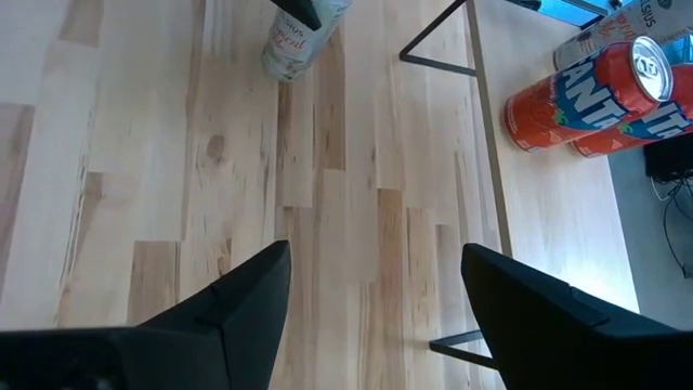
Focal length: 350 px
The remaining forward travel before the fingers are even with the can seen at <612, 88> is 0.184m.
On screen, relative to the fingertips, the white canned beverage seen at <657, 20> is higher.
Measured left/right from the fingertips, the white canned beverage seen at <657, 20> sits 0.282m right.
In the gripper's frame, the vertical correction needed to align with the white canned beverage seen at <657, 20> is 0.095m up.
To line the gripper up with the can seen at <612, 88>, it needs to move 0.189m right.
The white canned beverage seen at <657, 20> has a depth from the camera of 0.334m.
